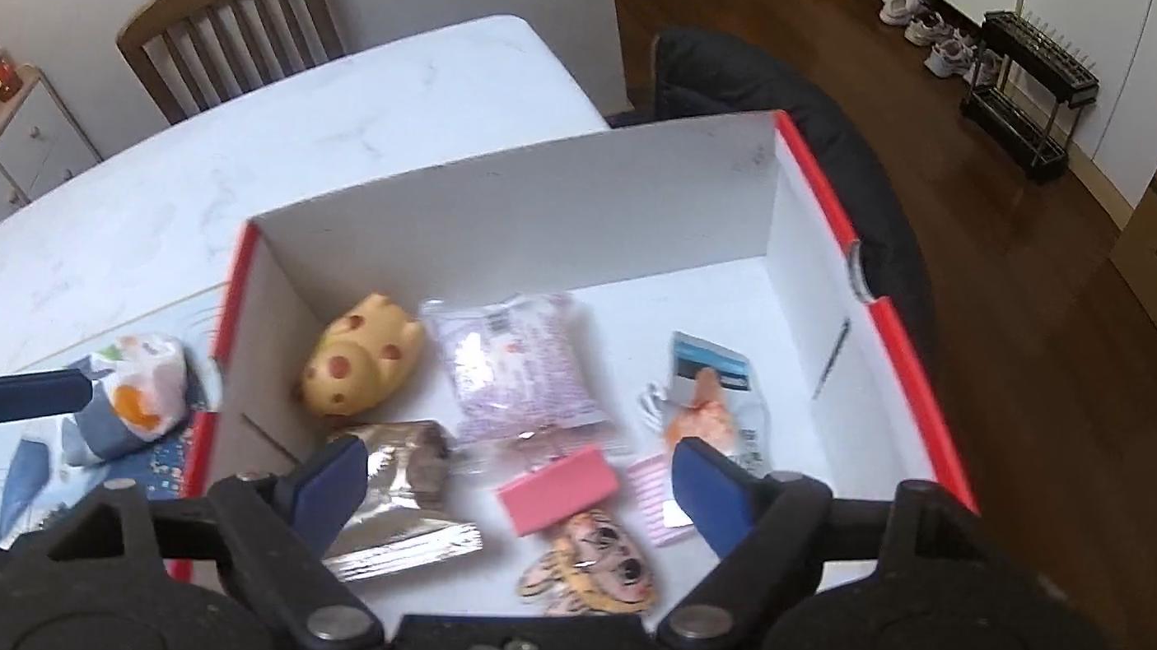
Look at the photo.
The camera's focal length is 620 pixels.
Printed on a clear overhead transparency and flipped over, which side of the cartoon keychain at pixel (594, 568) would the silver foil packet at pixel (397, 506) show up on, right or left?
right
In image pixels, stepping by dx = x of the cartoon keychain at pixel (594, 568) minus x of the silver foil packet at pixel (397, 506) moves you which way, left or right?
right
Which half of the frame is the better place to drop a tool that must not touch the yellow spotted toy at pixel (364, 354), right or left?
right
